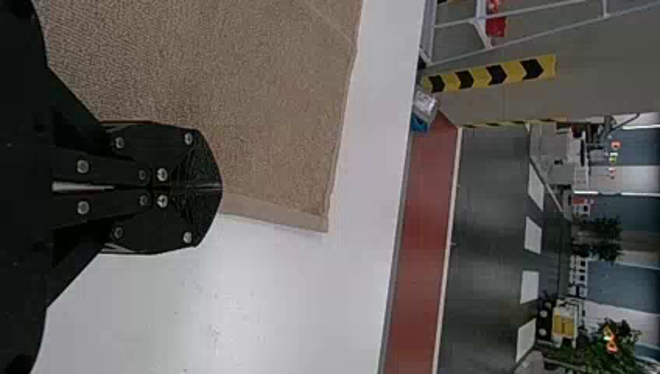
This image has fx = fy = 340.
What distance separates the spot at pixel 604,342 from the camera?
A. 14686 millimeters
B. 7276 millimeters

B. 7276 millimeters

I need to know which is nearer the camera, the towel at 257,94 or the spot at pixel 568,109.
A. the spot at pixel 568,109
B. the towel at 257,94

B. the towel at 257,94

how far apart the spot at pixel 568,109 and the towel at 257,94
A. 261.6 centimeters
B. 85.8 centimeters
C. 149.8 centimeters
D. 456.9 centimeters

A. 261.6 centimeters

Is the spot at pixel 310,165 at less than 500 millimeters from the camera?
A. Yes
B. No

A. Yes

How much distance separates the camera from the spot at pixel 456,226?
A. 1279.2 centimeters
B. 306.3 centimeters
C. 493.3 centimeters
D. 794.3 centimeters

B. 306.3 centimeters

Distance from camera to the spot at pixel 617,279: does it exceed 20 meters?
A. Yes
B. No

B. No

